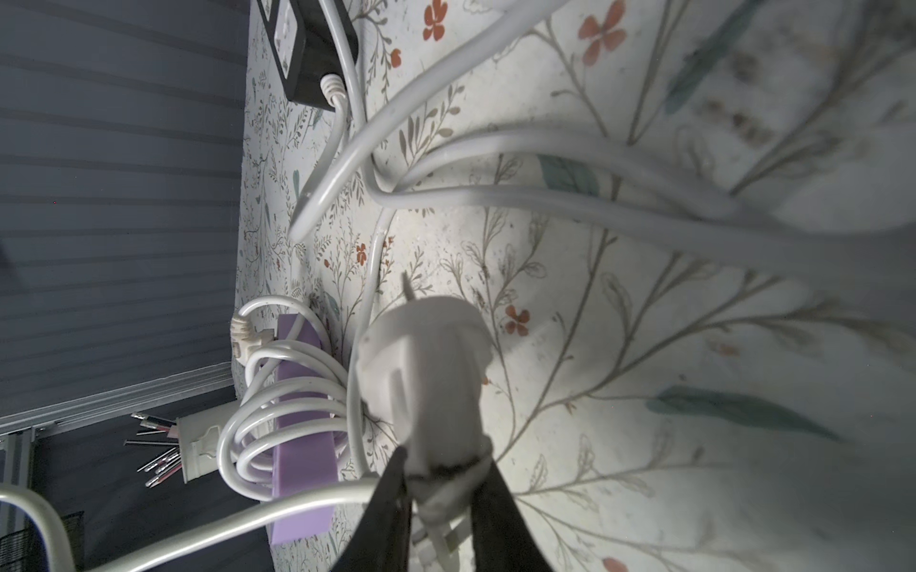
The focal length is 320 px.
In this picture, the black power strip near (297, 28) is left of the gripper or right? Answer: left
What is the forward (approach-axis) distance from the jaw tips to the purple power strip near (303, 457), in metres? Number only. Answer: 0.063
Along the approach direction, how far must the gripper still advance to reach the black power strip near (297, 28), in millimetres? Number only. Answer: 156
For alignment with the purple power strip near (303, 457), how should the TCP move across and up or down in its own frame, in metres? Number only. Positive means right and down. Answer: (-0.084, 0.085)
